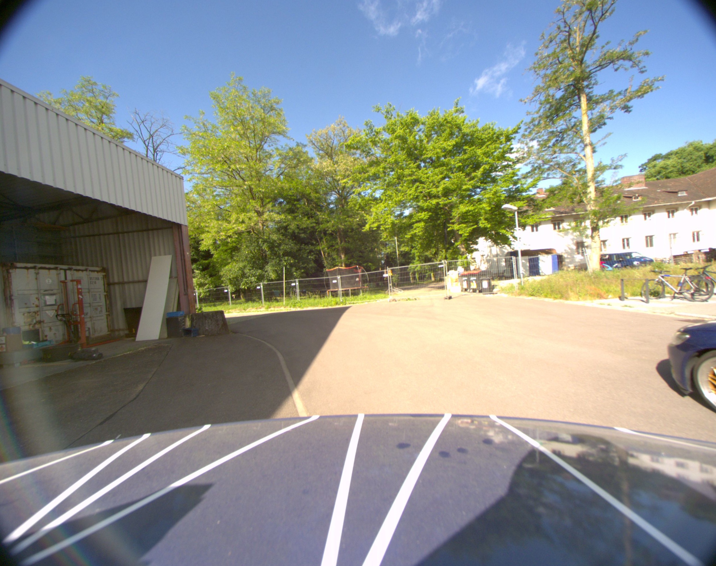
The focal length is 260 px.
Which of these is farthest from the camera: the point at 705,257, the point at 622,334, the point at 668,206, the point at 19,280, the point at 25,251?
the point at 668,206

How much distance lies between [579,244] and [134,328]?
144ft

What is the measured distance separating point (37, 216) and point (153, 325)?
6.16 metres

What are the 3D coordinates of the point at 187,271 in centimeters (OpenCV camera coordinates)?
(-603, -39, 920)

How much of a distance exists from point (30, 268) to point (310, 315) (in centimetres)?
959

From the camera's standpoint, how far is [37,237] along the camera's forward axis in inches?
370

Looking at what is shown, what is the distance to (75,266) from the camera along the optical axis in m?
9.55

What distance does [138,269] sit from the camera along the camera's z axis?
9.43 metres

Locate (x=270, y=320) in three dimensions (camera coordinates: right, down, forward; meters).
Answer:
(-4.34, 1.88, 12.83)

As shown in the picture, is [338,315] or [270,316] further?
[270,316]

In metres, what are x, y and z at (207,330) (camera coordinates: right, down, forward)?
(-5.04, 1.61, 8.72)

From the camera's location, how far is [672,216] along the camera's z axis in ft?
105

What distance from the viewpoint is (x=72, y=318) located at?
25.2 feet

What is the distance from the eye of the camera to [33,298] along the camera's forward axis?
734 cm

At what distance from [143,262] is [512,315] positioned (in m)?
12.8

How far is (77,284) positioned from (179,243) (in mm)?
3106

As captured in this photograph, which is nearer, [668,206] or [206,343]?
[206,343]

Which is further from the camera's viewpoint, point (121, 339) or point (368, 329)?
point (121, 339)

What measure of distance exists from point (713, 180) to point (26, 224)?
207 feet

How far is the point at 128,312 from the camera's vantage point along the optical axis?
9.35 metres

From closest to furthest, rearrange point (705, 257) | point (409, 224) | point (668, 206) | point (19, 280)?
1. point (19, 280)
2. point (705, 257)
3. point (409, 224)
4. point (668, 206)

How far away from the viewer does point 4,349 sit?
6.03 meters

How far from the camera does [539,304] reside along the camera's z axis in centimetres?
962
